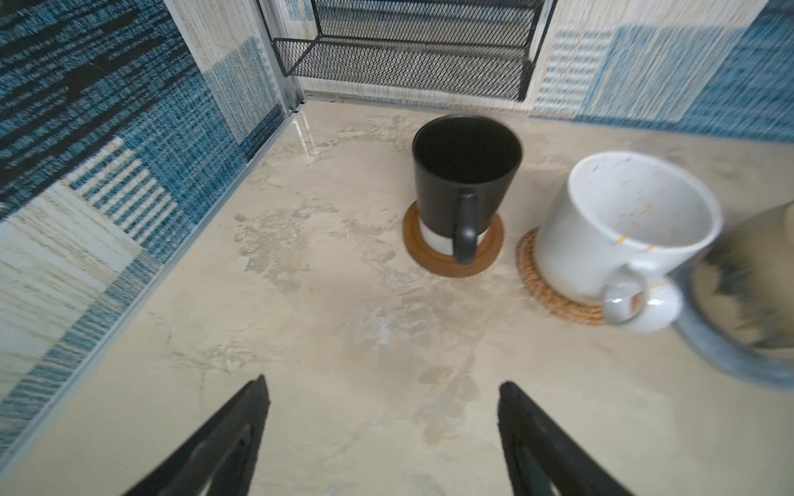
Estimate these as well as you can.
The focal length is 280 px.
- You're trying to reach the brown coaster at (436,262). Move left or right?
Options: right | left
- right
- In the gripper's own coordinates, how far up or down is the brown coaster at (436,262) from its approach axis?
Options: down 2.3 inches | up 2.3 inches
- down 2.3 inches
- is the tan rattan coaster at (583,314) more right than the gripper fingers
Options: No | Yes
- Yes
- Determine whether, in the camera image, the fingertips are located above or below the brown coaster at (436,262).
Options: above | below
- below
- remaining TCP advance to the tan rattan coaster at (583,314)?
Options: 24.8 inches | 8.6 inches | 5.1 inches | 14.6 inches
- 5.1 inches
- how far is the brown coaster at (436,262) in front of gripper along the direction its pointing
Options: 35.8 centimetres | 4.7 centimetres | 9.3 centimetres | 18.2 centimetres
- 18.2 centimetres
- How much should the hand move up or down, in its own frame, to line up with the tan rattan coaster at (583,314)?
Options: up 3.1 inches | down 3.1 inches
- down 3.1 inches
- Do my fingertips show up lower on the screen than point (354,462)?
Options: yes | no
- no
